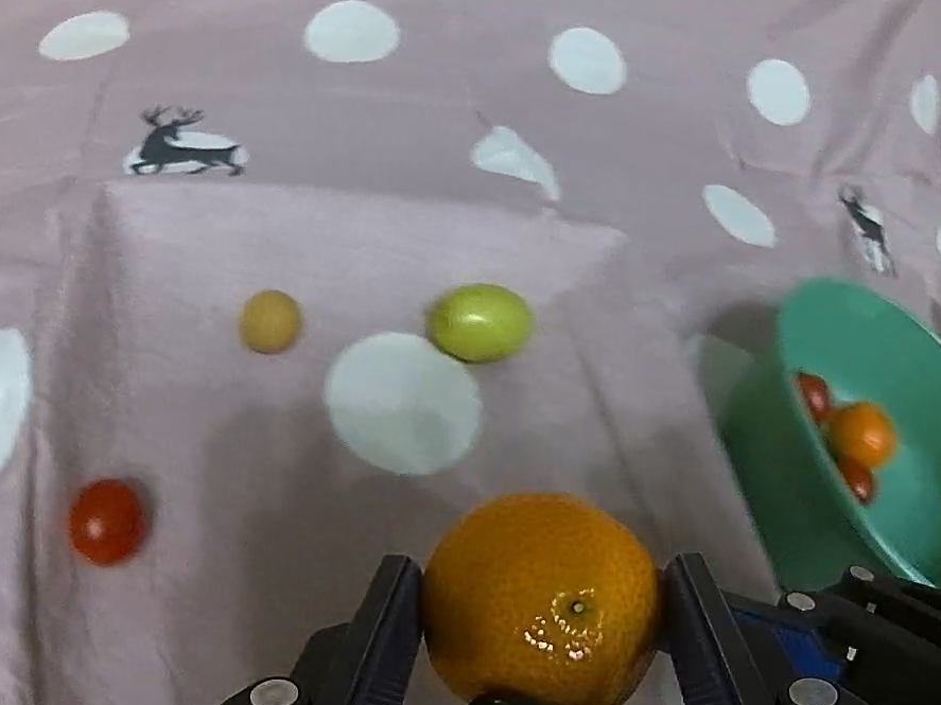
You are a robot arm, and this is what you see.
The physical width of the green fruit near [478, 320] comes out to 0.048 m.
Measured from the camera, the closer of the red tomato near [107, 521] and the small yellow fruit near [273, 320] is the red tomato.
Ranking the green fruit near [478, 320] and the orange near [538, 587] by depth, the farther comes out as the green fruit.
